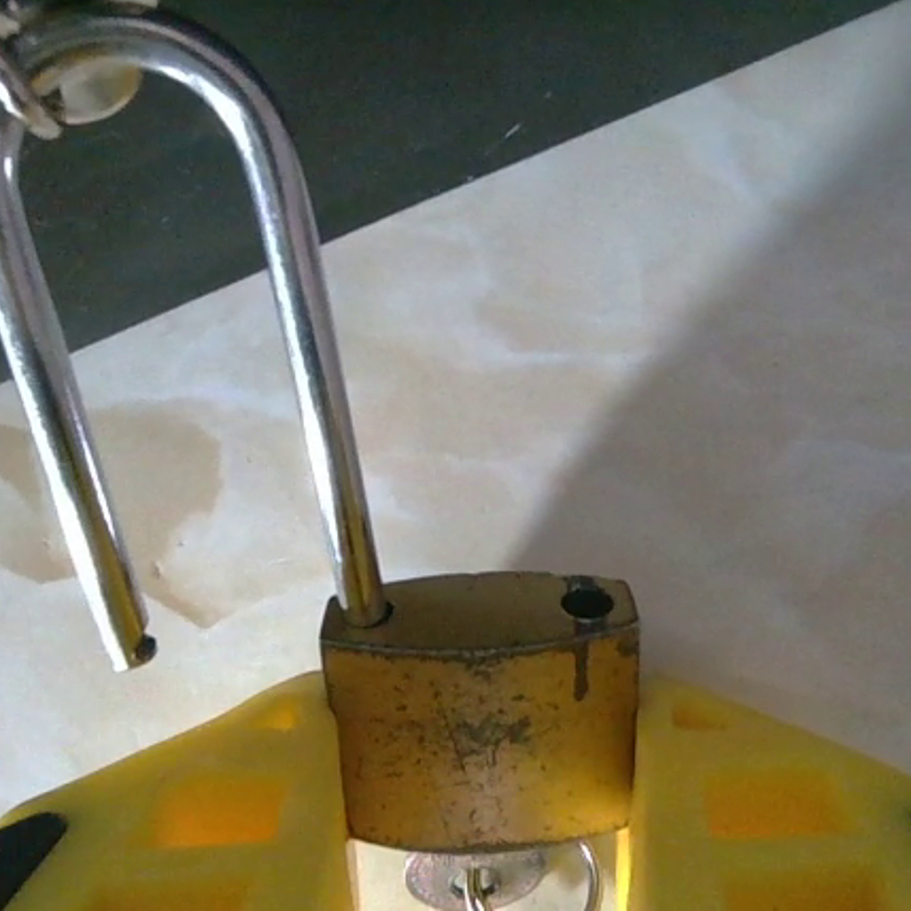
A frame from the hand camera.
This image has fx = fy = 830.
If a finger tracing straight across the picture must touch the brass padlock at <487, 703> before the metal clasp at <156, 41>, does it start from the right or left?
(A) left
(B) right
Answer:
(B) right
Is a rightward sweep from the image centre the one that risks meeting the metal clasp at <156, 41>?
(A) no
(B) yes
Answer:
(A) no
If a banner gradually covered the image from the top down, which of the brass padlock at <487, 703> or the metal clasp at <156, 41> would be hidden first?
(A) the metal clasp
(B) the brass padlock
Answer:
(A) the metal clasp
